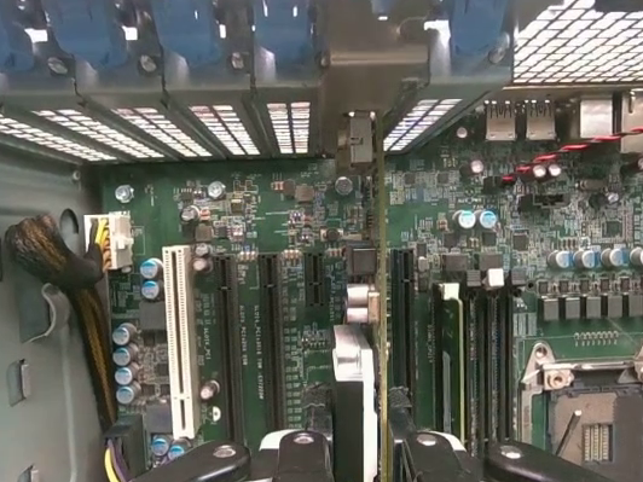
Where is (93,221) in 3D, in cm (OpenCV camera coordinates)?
(-9.3, -0.8, 19.5)

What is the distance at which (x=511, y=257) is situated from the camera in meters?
0.23

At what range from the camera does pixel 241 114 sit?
0.442 ft

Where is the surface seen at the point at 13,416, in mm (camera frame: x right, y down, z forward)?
(-104, 59, 158)

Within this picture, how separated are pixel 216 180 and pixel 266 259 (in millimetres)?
43

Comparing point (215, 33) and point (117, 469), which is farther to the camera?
point (117, 469)

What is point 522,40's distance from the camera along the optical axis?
5.61 inches

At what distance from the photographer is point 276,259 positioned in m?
0.22

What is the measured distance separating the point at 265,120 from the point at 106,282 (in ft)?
0.40

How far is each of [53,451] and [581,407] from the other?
0.770ft

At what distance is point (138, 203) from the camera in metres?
0.22

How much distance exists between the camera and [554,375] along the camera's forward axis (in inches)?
8.70

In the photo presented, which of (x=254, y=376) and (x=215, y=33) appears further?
(x=254, y=376)

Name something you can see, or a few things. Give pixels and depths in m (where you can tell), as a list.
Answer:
- blue clips (184, 17): 0.097 m
- gpu (354, 381)

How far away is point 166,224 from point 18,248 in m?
0.07

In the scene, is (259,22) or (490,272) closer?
(259,22)

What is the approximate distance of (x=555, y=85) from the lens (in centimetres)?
19.0

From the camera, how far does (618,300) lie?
0.723ft
